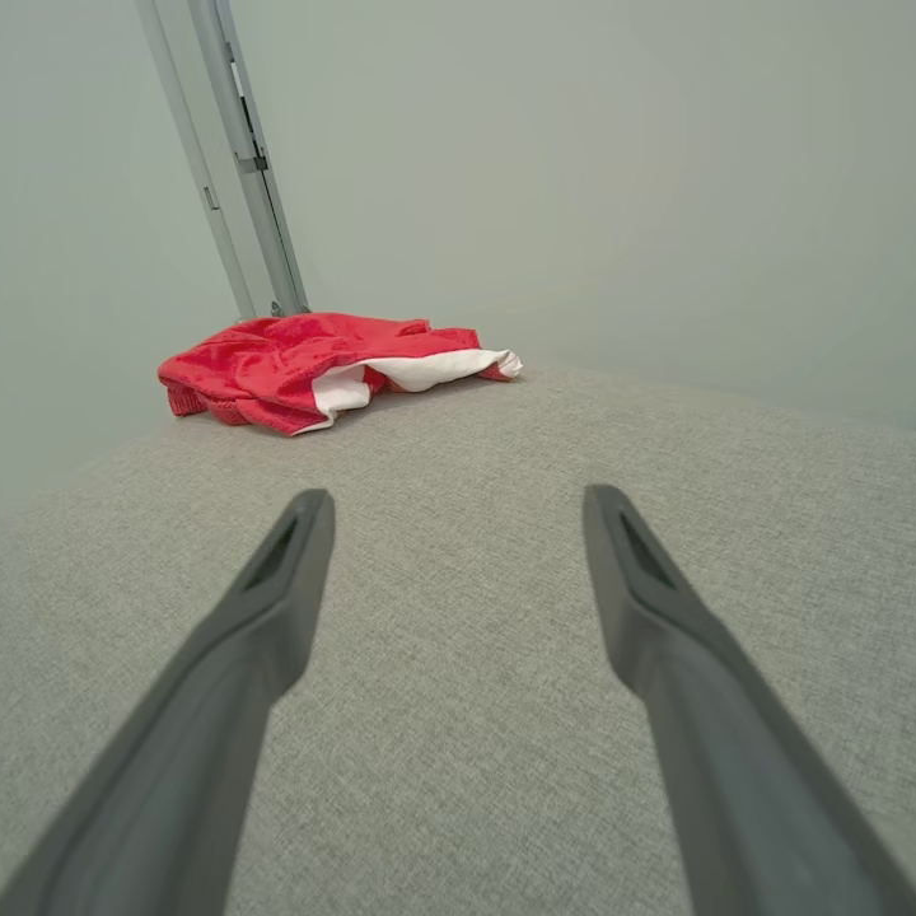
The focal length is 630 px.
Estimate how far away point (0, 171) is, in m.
0.812
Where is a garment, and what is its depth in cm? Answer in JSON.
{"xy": [353, 360], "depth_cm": 42.6}
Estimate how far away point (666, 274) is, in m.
0.691
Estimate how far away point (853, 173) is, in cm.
53.3
